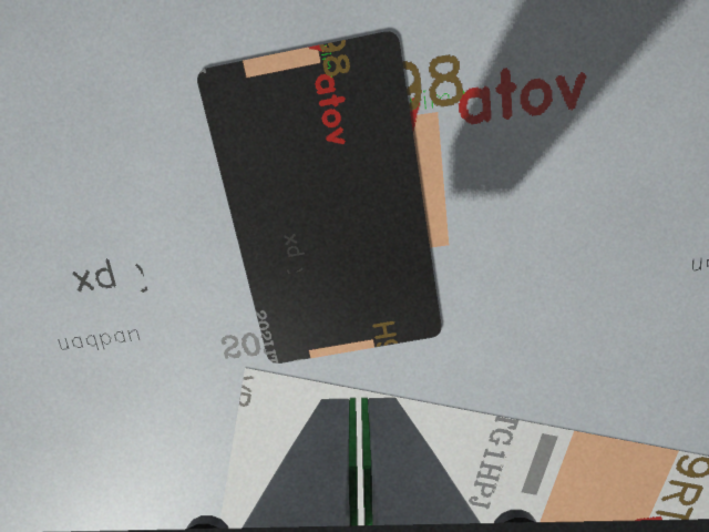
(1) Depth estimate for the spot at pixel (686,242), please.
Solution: 13.1 centimeters.
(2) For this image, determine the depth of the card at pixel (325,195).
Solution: 12.8 centimeters.
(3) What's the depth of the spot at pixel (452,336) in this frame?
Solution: 13.9 centimeters.
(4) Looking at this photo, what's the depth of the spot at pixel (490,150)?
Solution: 12.5 centimeters.
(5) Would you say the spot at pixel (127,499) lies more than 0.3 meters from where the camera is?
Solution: Nope.
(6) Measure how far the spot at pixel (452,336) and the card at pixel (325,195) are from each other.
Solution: 5.7 centimeters.
